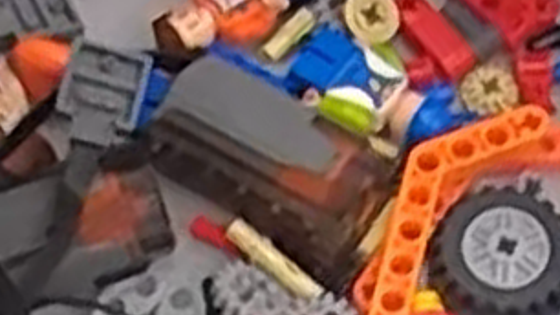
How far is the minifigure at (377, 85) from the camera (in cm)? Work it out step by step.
Edges: (303, 40), (460, 126)
Physical size ≈ 3.8 cm
Size in the image = √((460 - 303)² + (126 - 40)²) = 179 px
Focal length ≈ 1380 px
Distance = focal length × physical size / size in the image = 1380 × 3.8 / 179 = 29.3 cm
